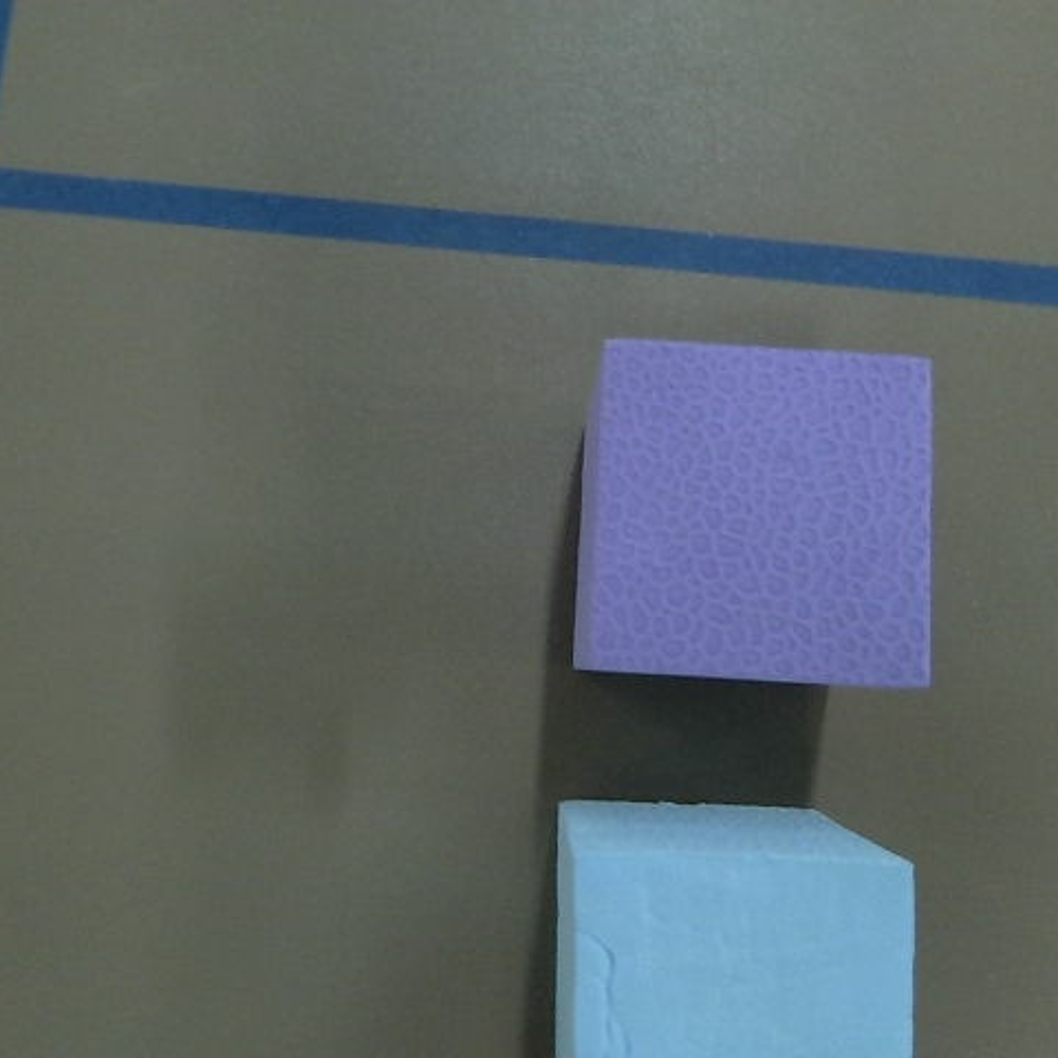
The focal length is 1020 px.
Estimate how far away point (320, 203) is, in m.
0.254
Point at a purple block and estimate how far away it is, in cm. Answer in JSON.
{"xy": [752, 510], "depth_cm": 18.4}
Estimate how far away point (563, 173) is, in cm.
25.5
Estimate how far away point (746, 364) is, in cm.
18.8
